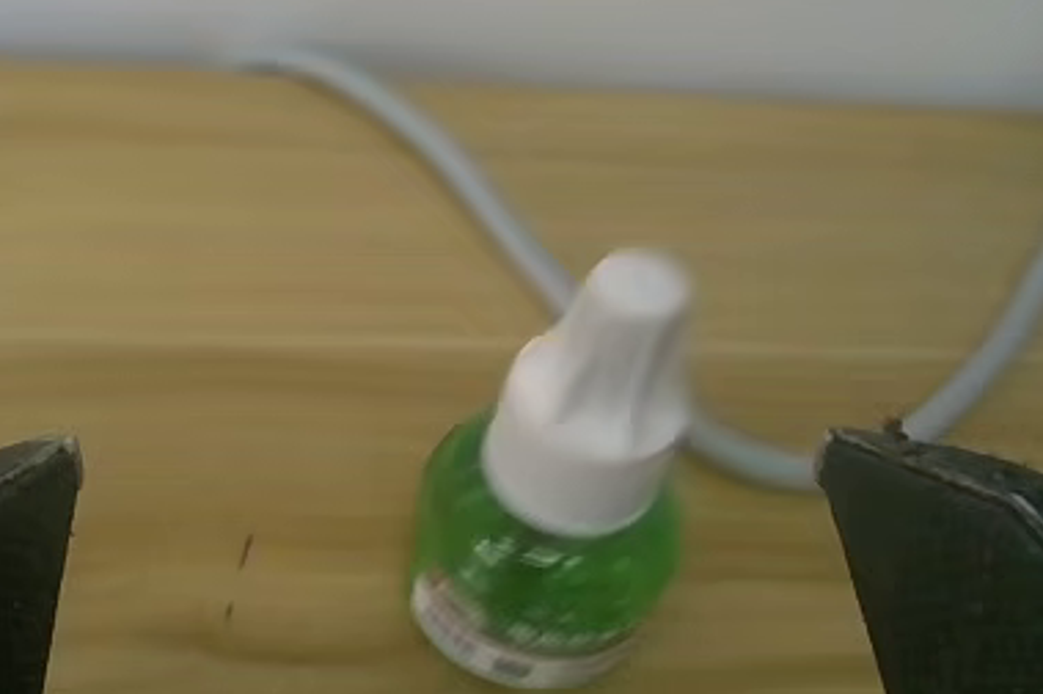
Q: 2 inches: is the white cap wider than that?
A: No.
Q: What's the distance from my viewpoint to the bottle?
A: 6.0 inches.
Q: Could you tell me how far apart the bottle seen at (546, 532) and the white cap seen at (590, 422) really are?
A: 0.9 inches.
